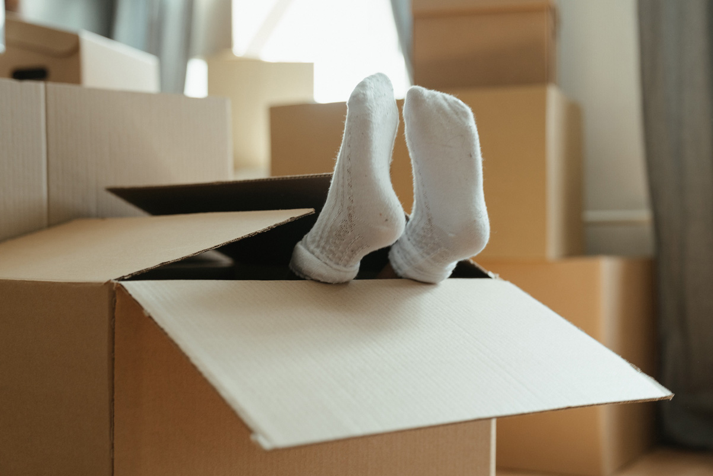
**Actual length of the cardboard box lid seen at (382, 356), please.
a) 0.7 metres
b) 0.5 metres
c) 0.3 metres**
b

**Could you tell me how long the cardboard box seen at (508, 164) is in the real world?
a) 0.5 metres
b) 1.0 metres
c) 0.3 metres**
a

